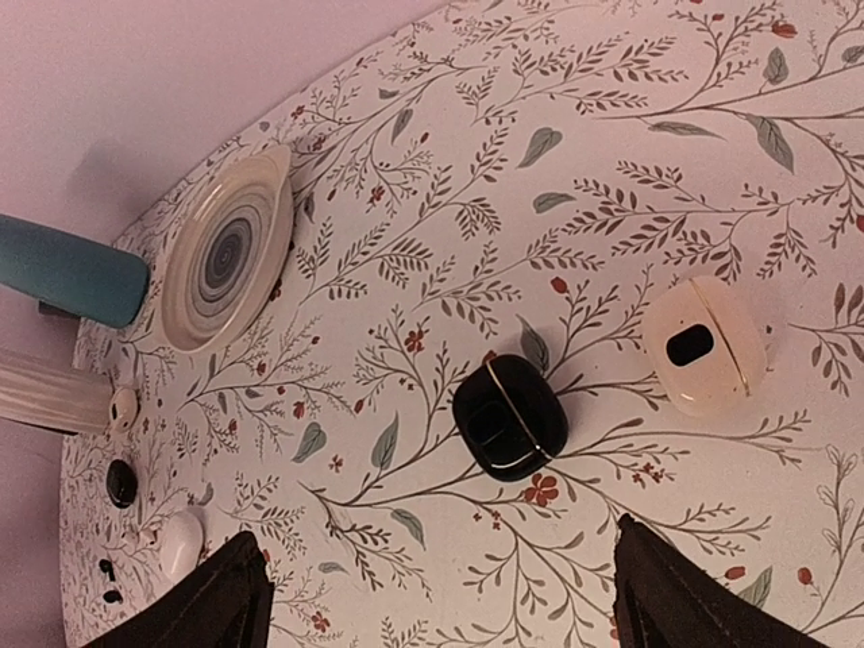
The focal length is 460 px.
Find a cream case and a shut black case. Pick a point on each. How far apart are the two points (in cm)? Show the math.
Cream case: pixel (705, 344), depth ~ 15.2 cm
Shut black case: pixel (509, 417), depth ~ 18.7 cm
Offset across the image ~ 7.7 cm
Depth offset = 18.7 - 15.2 = 3.5 cm
Total distance = sqrt(offset across the image**2 + depth offset**2) = sqrt(7.7**2 + 3.5**2) = 8.5 cm
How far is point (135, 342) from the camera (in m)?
0.476
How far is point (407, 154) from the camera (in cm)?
30.2
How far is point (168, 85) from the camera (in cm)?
39.1
